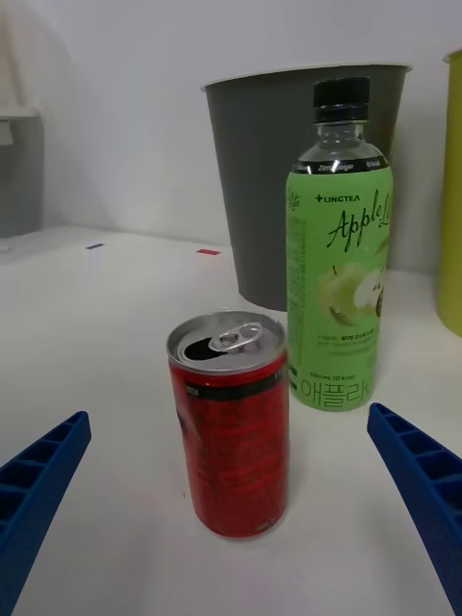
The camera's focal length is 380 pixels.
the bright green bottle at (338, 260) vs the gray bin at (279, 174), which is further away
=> the gray bin
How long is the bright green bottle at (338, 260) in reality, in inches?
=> 8 in
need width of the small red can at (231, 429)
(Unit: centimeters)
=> 5 cm
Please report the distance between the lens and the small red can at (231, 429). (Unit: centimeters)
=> 15 cm
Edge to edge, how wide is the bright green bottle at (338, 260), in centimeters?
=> 6 cm
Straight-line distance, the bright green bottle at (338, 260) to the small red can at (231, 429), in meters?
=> 0.12 m
